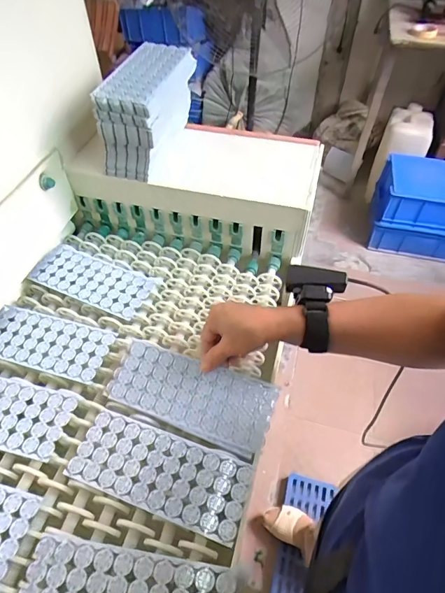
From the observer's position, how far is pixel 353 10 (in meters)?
2.011

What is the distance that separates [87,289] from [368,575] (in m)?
0.506

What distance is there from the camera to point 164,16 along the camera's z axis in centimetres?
222.8

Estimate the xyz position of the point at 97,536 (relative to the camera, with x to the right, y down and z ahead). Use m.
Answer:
(-0.132, 0.254, 0.420)

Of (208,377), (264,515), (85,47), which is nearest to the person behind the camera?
(208,377)

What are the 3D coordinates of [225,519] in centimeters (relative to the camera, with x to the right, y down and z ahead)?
(0.3, 23.3, 41.3)

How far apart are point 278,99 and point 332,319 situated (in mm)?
1959

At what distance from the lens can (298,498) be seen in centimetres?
126.7

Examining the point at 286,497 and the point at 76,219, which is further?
the point at 286,497

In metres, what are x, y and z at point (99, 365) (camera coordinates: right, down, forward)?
(-0.165, 0.093, 0.535)

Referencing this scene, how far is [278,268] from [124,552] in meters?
0.462

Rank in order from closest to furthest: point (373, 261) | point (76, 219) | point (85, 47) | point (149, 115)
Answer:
point (149, 115) < point (85, 47) < point (76, 219) < point (373, 261)

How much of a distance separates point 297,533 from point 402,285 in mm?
1276

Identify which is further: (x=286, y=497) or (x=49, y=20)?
(x=286, y=497)

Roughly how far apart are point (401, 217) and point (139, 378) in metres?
1.537

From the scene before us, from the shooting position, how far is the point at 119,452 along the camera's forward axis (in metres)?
0.458

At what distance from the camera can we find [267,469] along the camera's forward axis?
1336 mm

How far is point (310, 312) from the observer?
1.472ft

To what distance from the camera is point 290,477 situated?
4.227 ft

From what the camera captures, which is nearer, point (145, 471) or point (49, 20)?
point (145, 471)

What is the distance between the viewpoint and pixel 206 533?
40.6cm

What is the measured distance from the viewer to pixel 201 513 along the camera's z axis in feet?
1.366

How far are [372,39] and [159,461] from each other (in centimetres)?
170.7
